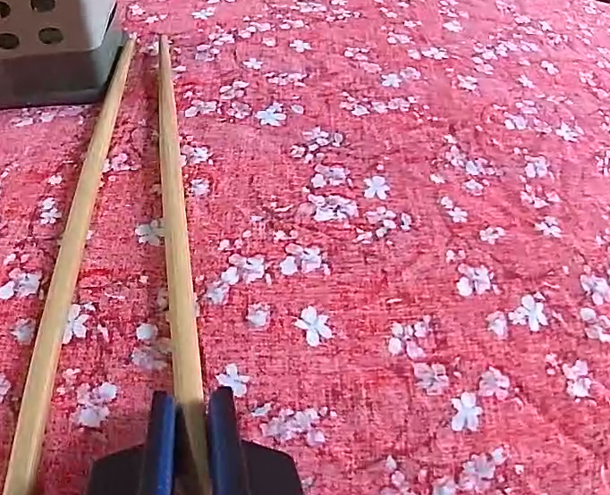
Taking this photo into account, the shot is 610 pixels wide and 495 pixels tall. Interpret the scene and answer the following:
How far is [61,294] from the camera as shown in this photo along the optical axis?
0.134 metres

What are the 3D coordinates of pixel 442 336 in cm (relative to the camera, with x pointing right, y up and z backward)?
(3.7, -2.3, -14.3)

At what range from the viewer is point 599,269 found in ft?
0.538

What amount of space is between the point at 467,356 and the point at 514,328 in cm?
1.9

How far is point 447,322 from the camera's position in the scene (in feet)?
0.478

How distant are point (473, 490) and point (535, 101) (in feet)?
0.571

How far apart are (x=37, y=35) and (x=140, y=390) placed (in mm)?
135

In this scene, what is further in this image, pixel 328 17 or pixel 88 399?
pixel 328 17

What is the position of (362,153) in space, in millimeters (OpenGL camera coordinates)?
(20, 32, -187)

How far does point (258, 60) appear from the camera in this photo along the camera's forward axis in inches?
8.72

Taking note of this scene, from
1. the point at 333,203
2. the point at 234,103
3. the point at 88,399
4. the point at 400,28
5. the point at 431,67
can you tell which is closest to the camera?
the point at 88,399

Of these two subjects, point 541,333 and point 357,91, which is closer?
point 541,333

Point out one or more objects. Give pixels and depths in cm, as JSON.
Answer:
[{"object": "pink floral tablecloth", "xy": [553, 270], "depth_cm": 16.1}]

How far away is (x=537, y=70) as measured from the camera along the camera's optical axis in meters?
0.245

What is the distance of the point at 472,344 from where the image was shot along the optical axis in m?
0.142

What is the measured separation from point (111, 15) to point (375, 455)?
0.612ft

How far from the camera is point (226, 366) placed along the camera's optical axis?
131 millimetres

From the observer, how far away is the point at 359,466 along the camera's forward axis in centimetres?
11.8
